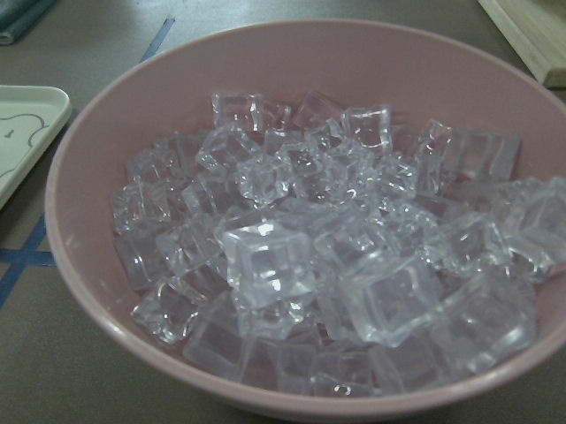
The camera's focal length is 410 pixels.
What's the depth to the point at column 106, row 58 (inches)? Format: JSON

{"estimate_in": 15.6}

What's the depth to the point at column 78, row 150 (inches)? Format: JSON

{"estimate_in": 6.4}

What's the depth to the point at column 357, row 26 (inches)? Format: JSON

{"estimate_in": 8.9}

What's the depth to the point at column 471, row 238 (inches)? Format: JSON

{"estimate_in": 5.9}

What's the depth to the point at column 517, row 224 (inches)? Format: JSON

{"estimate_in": 5.6}

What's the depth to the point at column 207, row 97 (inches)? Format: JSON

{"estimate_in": 9.1}

